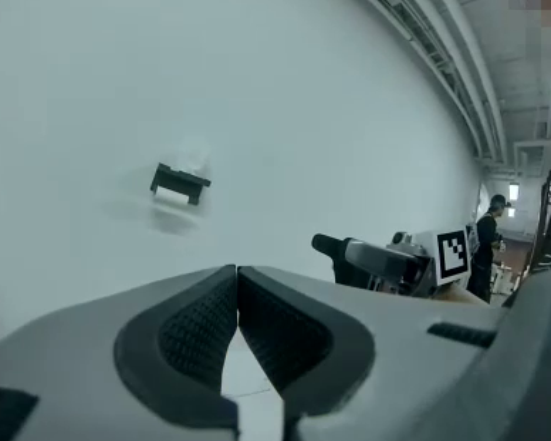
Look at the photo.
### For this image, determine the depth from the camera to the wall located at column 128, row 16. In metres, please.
It's 0.399 metres away.

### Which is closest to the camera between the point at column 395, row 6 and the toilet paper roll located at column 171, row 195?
I'd say the toilet paper roll located at column 171, row 195.

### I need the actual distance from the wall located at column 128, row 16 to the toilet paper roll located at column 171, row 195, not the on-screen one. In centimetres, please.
The distance is about 66.3 centimetres.

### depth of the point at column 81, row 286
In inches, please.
The camera is 22.6 inches from the point at column 81, row 286.

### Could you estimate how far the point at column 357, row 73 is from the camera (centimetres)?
Depth: 100.6 centimetres.

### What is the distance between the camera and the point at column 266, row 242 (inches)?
Its depth is about 36.1 inches.

